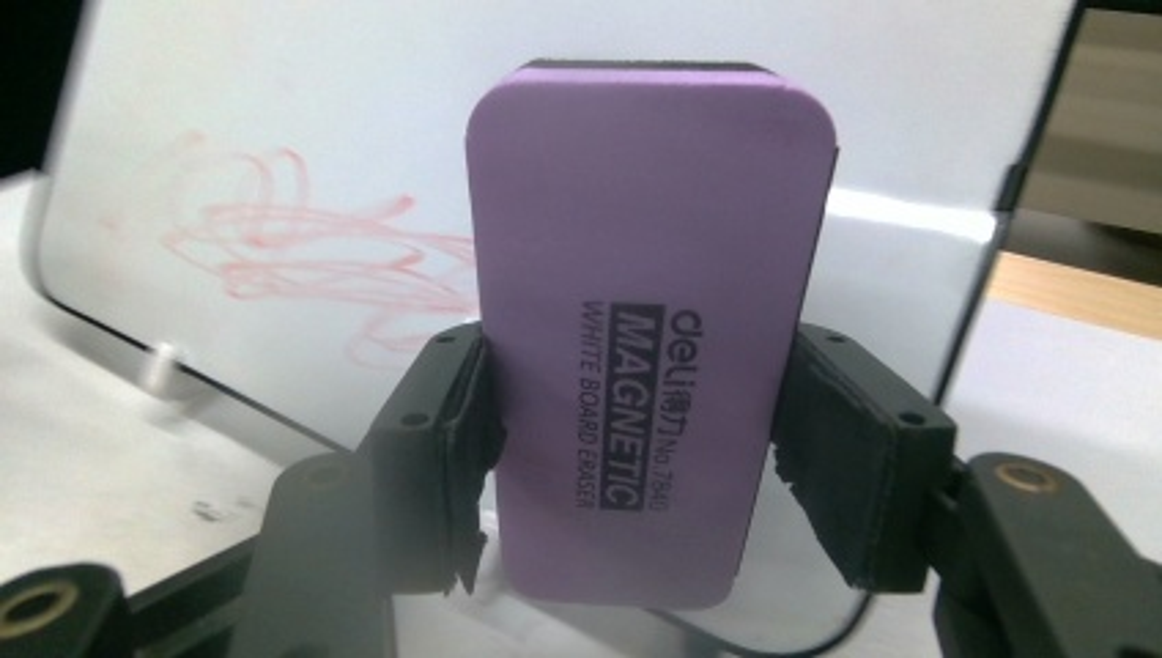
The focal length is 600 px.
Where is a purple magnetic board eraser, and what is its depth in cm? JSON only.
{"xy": [650, 165], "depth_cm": 7.9}
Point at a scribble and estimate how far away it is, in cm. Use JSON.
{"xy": [291, 250], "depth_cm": 23.3}
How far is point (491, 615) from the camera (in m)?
0.20
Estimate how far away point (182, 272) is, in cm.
25.5
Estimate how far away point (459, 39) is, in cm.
21.1
